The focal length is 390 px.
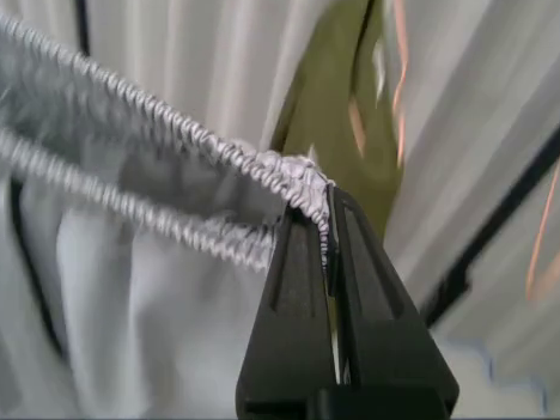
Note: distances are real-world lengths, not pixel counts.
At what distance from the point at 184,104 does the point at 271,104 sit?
1.110 feet

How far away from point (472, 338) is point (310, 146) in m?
1.11

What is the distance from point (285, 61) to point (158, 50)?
0.49 metres

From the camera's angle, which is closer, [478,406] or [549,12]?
[549,12]

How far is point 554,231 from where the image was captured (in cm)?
98.1

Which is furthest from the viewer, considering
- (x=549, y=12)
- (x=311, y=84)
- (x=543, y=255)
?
(x=543, y=255)

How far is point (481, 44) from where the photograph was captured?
854 mm

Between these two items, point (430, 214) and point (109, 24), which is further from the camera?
point (109, 24)

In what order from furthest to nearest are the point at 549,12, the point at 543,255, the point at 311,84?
the point at 543,255, the point at 549,12, the point at 311,84

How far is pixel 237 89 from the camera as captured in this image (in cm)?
125.3

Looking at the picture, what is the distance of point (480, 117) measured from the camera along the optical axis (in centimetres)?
92.8

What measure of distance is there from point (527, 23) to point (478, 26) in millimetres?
95

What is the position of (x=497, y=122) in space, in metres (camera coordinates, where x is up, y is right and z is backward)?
(0.209, 0.518, -0.909)

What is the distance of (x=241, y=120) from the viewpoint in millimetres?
1317

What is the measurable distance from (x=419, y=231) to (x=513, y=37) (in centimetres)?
55.4

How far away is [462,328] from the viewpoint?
4.227ft

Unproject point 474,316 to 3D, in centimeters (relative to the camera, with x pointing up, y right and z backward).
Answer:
(-34.6, 63.4, -124.6)

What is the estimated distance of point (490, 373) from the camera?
4.138 feet

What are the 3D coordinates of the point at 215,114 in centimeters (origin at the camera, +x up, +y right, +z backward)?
(33.9, -22.5, -137.3)

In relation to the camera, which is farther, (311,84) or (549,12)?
(549,12)

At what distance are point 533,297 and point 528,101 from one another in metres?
0.59

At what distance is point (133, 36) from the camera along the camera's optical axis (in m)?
1.35

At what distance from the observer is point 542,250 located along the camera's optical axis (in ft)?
3.35
